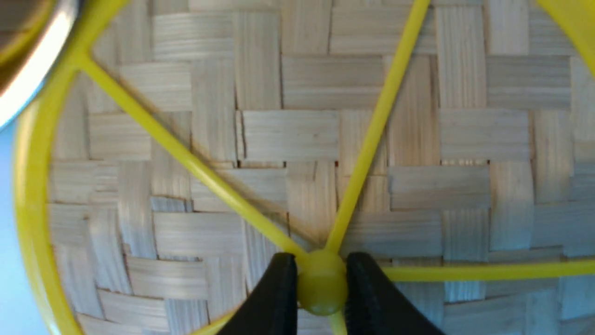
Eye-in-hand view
[request] is the point at 401,180 closer than 200 millimetres to the camera
Return a boolean.
[reply] true
[request] Let me know the depth of the point at 178,177. (Unit: millimeters)
[reply] roughly 137 millimetres
[request] What is the distance between the camera and the point at 292,161? (Unit: millimeters)
[reply] roughly 137 millimetres
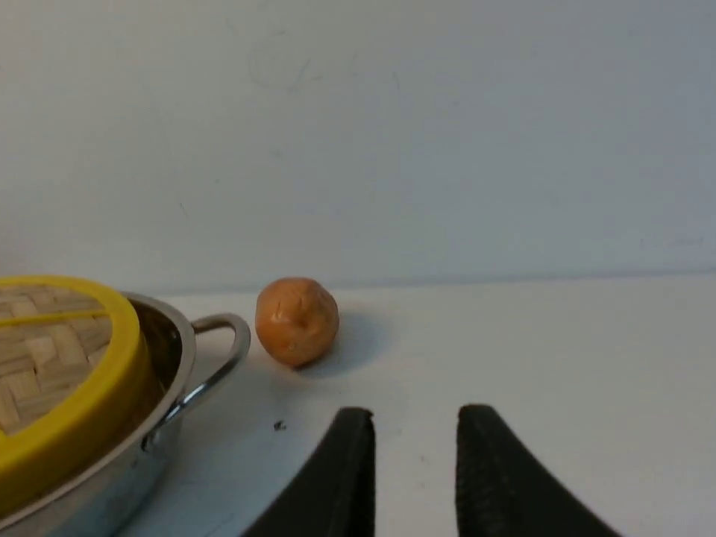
[request] is the point at 19,391 closer than 780 millimetres to the camera
Return a boolean.
[reply] true
[request] Let me know the depth of the point at 100,25. (Unit: millimeters)
[reply] roughly 554 millimetres
[request] What is the distance between the camera and the point at 241,109? (Unit: millimeters)
[reply] roughly 567 millimetres
